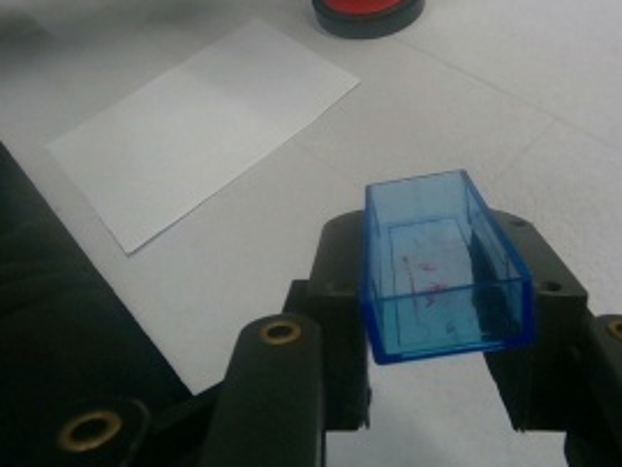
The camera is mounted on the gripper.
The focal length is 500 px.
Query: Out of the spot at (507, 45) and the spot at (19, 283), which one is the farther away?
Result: The spot at (507, 45)
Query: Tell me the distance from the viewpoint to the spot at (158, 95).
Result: 302 mm
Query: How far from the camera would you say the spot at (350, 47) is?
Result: 290 mm
